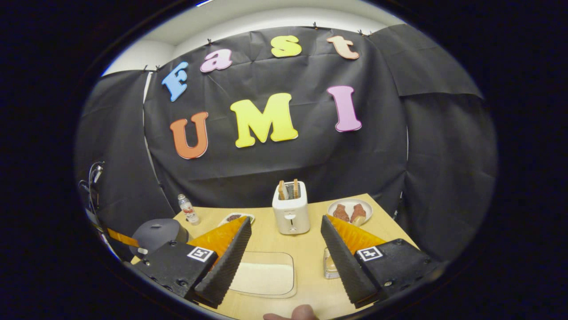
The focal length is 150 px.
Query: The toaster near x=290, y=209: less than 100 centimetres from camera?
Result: yes
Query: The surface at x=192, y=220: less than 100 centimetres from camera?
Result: yes
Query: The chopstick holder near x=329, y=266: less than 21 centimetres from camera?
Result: no
